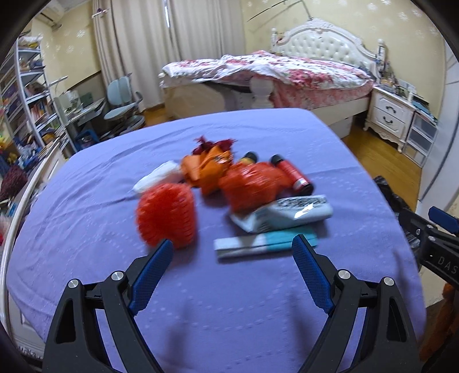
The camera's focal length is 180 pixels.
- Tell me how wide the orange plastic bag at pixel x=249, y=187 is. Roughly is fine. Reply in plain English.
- About 41mm, judging by the image.
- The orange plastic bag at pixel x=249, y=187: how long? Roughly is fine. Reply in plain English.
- It comes to about 61mm.
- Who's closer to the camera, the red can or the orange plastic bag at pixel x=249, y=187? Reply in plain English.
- The orange plastic bag is closer.
